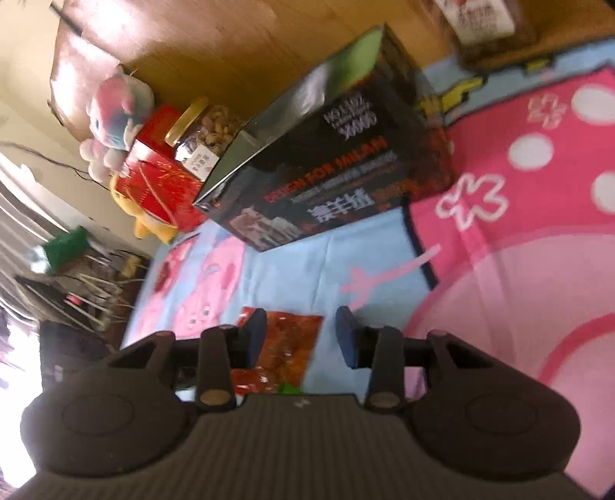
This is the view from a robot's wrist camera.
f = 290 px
- Find a red box and give the pixel.
- (158, 177)
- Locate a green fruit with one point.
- I can't see the green fruit here.
- Give a pixel on a long black box, and its distance along the optical axis in millimeters.
- (334, 169), 169mm
